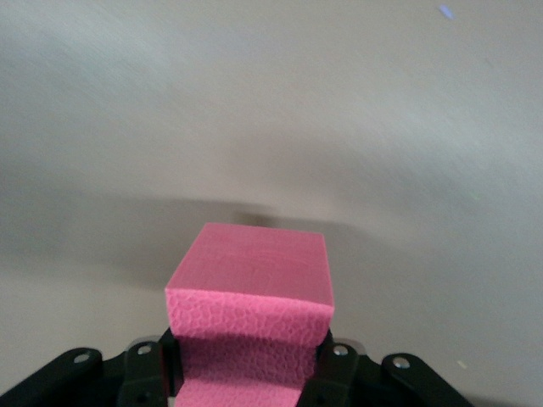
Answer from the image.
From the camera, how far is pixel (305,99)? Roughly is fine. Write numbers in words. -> Nineteen centimetres
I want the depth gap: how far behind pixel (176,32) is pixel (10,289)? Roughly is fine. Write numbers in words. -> Four centimetres
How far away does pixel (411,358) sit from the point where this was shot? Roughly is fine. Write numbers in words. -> Eleven centimetres
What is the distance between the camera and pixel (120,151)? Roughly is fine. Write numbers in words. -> Twenty centimetres
